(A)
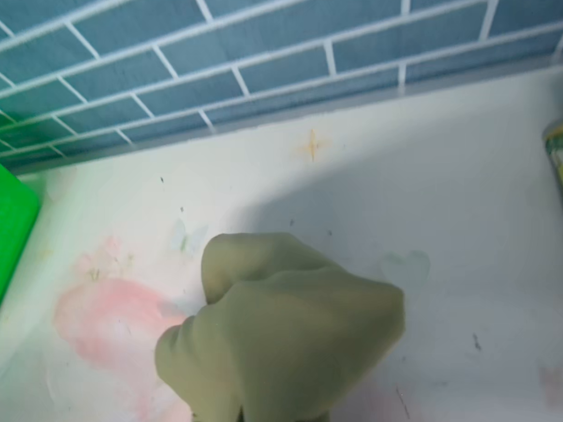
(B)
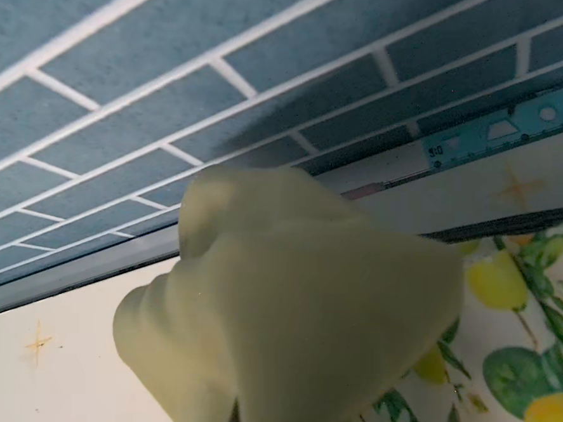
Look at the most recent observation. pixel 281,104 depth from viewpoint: 22 cm.
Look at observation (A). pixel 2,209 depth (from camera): 33 cm.
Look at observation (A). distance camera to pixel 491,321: 21 cm.
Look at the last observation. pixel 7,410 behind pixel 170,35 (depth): 21 cm.
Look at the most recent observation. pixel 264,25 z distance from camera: 17 cm.
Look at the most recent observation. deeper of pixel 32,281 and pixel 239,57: Pixel 32,281.
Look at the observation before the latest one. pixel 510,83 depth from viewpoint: 27 cm.
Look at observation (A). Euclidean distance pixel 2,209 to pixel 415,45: 46 cm.
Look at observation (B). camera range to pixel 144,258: 34 cm.
